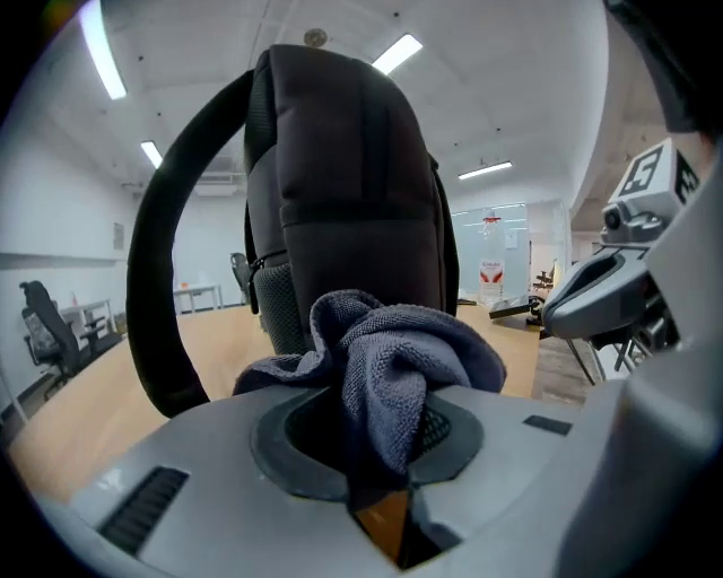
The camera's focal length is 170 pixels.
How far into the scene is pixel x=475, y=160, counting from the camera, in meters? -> Roughly 3.4 m
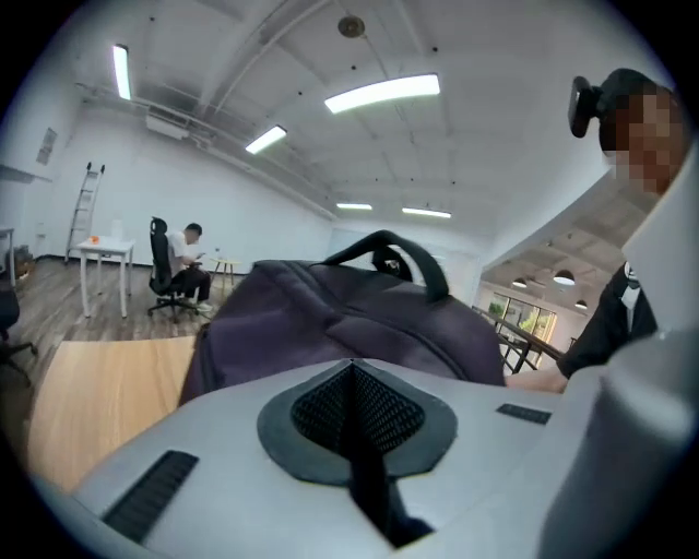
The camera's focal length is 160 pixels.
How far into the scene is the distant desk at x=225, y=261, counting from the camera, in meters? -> Roughly 2.2 m
